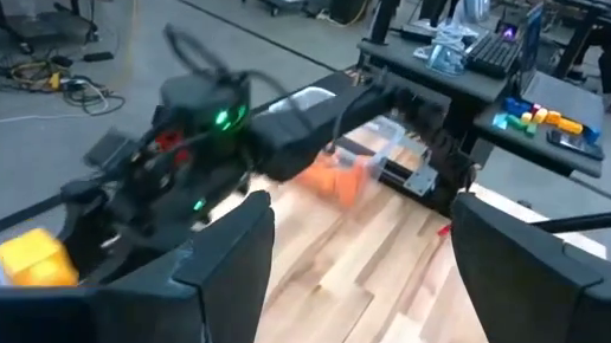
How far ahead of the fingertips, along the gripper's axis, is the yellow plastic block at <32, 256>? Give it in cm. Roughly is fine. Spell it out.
fourteen centimetres
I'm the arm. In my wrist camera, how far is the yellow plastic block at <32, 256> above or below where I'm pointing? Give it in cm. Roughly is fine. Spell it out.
down by twelve centimetres
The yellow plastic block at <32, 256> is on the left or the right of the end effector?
left
